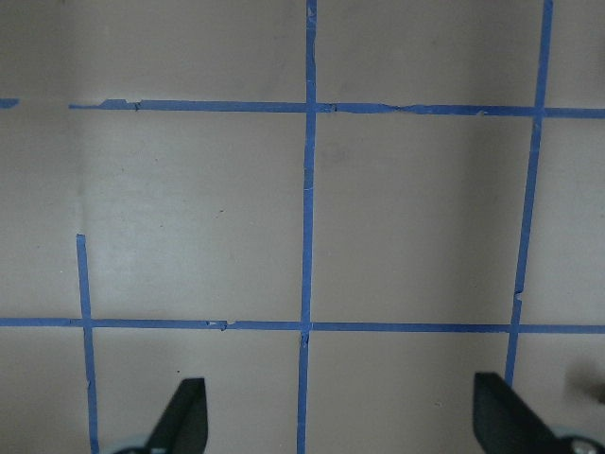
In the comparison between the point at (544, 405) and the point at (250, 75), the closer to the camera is the point at (250, 75).
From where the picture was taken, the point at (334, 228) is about 18.8 inches away.
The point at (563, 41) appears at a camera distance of 17.2 inches.
